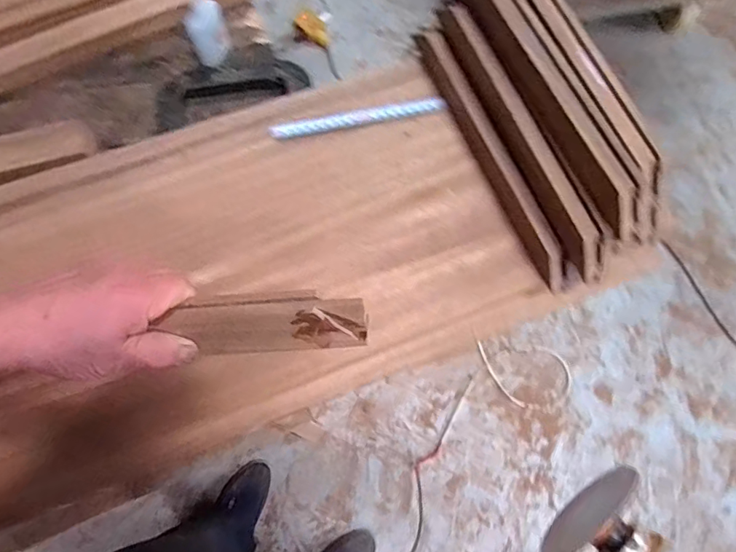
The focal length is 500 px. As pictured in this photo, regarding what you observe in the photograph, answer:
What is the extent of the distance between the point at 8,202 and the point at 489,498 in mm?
1155

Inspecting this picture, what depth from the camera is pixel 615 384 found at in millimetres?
1333

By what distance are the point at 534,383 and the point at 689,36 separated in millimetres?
1301

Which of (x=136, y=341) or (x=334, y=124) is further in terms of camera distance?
(x=334, y=124)

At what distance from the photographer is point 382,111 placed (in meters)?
0.55

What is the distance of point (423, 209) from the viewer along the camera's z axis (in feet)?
1.74

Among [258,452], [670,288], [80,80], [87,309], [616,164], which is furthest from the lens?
[670,288]

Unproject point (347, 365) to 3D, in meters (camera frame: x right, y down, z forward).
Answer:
(-0.020, 0.089, 0.499)

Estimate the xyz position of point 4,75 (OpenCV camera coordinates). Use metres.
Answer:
(-0.450, -0.248, 0.634)

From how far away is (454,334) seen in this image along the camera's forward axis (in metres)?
0.53

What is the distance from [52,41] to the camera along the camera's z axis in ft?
2.09

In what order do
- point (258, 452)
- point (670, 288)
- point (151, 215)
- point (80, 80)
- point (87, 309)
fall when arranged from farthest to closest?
point (670, 288)
point (258, 452)
point (80, 80)
point (151, 215)
point (87, 309)

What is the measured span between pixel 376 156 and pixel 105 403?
35.7cm

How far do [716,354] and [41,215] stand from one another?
5.127ft

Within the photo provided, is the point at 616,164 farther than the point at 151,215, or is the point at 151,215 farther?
the point at 151,215

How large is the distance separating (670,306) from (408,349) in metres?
1.18

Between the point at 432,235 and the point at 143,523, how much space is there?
43.04 inches

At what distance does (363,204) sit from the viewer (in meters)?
0.53

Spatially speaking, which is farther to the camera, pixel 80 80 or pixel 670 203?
pixel 670 203

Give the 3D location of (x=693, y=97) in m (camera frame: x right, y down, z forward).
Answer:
(1.065, -0.581, 1.616)

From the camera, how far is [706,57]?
164.9cm

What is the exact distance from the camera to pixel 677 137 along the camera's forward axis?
1518 mm

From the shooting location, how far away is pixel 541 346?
1333mm
